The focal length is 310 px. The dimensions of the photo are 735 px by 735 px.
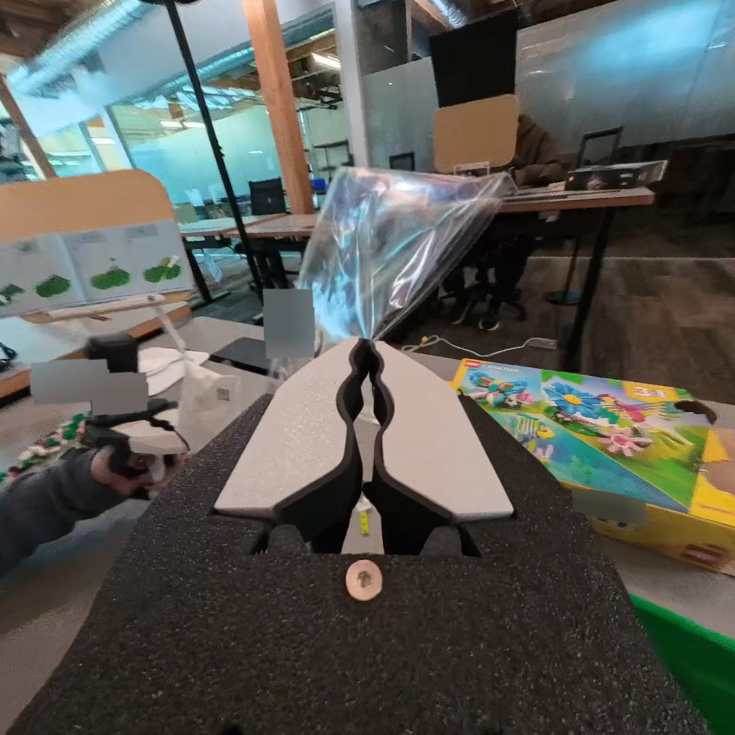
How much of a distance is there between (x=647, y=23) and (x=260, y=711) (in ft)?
12.932

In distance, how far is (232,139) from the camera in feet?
14.371

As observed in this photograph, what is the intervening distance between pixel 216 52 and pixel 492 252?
452.7cm

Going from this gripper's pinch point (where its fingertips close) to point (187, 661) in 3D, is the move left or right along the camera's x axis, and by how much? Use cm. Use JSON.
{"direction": "left", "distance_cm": 2.5}

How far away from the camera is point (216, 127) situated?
14.312ft

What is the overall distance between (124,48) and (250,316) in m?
4.630

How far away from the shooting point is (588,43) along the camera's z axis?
95.04 inches

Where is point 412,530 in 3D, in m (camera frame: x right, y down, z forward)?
(0.010, 0.037, 0.071)

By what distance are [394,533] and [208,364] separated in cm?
56.5

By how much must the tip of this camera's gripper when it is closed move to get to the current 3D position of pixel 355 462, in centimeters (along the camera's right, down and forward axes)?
(-0.4, 3.5, -6.3)

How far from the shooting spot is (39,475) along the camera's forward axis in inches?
13.20

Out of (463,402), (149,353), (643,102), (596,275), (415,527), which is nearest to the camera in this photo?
(415,527)

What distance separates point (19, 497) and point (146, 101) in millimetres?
6793

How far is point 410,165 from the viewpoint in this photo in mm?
2422

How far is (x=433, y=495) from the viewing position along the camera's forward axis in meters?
0.066

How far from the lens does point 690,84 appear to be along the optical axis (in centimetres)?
228.6

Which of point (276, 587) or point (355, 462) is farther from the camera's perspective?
point (355, 462)

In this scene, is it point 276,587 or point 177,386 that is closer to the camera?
point 276,587

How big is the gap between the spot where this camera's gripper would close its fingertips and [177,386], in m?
0.623

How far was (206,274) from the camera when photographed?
155.26 inches

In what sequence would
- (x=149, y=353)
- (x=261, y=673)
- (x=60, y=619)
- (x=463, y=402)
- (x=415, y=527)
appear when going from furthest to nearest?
(x=149, y=353), (x=60, y=619), (x=463, y=402), (x=415, y=527), (x=261, y=673)

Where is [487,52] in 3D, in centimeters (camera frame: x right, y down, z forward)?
(41.6, -109.6, 107.4)

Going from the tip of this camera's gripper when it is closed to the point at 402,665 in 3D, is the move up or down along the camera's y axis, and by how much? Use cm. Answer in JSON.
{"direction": "down", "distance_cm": 5.0}

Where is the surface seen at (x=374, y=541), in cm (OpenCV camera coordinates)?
(0.7, 18.2, 32.2)

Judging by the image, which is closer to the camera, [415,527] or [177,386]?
[415,527]

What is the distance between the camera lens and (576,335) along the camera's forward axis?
5.870 feet

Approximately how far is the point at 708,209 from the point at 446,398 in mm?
4045
